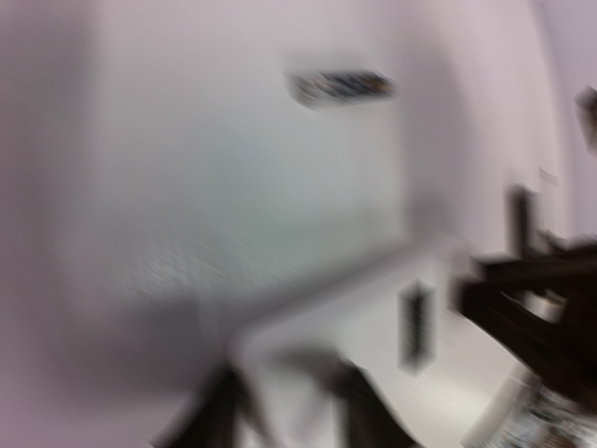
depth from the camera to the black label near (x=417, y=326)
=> around 11.9 cm
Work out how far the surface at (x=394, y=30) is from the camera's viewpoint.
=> around 13.3 cm
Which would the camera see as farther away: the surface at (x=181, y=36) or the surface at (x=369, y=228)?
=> the surface at (x=369, y=228)
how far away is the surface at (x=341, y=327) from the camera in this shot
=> around 9.5 cm
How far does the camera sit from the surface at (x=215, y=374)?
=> around 8.4 cm
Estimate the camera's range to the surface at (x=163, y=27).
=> around 7.9 cm
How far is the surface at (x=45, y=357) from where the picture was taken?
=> around 6.4 cm
